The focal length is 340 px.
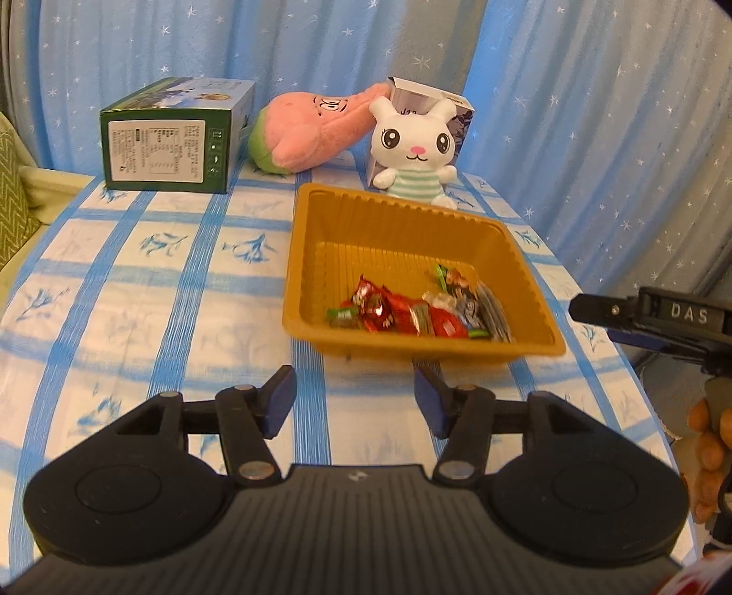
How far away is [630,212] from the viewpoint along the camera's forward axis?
75.9 centimetres

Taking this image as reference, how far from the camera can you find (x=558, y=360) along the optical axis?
1.213ft

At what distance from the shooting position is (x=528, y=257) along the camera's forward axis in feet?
1.716

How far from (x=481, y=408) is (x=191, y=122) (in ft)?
1.510

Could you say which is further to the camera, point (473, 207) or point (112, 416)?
point (473, 207)

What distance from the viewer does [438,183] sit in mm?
474

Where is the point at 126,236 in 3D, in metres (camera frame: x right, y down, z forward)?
(-0.285, -0.066, 0.348)

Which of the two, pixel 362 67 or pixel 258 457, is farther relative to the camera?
pixel 362 67

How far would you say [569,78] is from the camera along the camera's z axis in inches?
21.40

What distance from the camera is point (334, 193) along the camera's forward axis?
38.4 centimetres

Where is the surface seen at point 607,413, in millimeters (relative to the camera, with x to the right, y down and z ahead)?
(313, 156, 320)

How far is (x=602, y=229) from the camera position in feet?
2.688

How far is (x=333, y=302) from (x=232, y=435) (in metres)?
0.280

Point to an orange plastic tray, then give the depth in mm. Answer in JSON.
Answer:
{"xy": [320, 220], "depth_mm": 397}

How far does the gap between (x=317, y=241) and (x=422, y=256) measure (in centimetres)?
13.9

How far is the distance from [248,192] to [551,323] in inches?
17.21

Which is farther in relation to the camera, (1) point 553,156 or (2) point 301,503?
(1) point 553,156

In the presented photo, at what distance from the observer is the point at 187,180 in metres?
0.429
